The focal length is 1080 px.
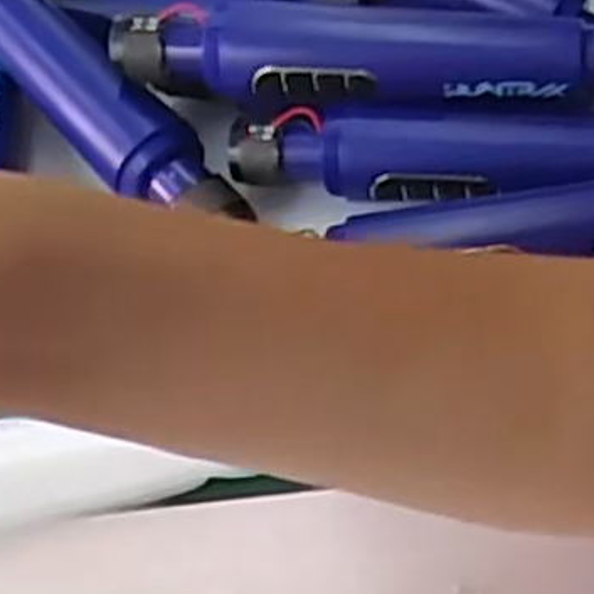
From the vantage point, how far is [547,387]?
0.274m

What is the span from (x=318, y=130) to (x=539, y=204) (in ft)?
0.310

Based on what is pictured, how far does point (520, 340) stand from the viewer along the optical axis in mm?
271

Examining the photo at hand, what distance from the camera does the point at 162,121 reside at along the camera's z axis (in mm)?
436

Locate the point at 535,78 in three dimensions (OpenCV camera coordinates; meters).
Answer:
(0.089, -0.081, 0.391)

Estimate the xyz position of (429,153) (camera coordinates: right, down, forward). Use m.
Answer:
(0.051, -0.055, 0.412)

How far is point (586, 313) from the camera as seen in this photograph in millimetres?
283

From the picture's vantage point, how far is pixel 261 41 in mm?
418

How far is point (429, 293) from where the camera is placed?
0.865ft

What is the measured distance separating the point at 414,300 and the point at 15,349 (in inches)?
3.64

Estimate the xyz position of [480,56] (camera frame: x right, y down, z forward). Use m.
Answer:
(0.069, -0.090, 0.397)

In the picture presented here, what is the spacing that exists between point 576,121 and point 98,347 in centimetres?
24.2

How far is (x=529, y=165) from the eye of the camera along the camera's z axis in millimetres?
403

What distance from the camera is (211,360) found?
0.232 meters

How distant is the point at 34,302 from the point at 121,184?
0.238m

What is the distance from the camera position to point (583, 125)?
0.401 meters
